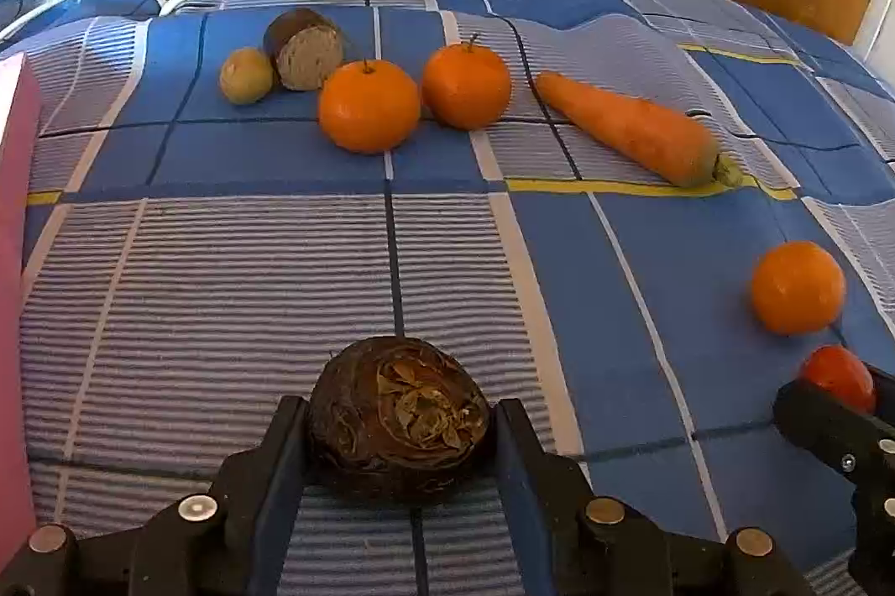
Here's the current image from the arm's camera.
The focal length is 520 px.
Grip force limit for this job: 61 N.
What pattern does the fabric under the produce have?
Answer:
Checks with striped panels
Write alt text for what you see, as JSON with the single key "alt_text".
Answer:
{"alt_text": "A robot gripper around a dark brown round item, with a carrot and orange fruits on a cloth beyond it."}
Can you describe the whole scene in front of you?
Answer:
My gripper's jaws are on either side of a dark brown, rough-skinned round item. Beyond it, orange fruits, a carrot, a small yellowish round item and a cut brown piece lie on a blue and white cloth. On the right, a red round item sits by another black gripper-like part.
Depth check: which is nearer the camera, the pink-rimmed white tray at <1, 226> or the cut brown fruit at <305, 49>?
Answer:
Pretty sure it's the pink-rimmed white tray.
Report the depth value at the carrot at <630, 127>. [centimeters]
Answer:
Depth: 19.8 centimeters.
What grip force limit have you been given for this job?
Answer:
61 N
